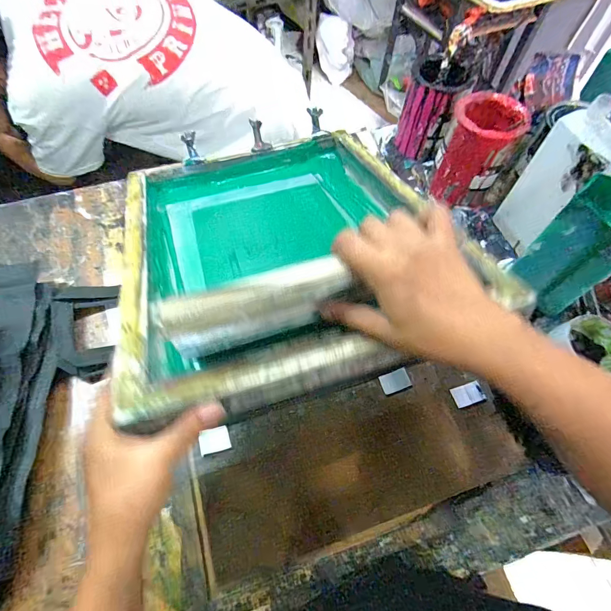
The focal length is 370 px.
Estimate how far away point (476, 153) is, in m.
0.569
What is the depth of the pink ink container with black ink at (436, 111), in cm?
69.3
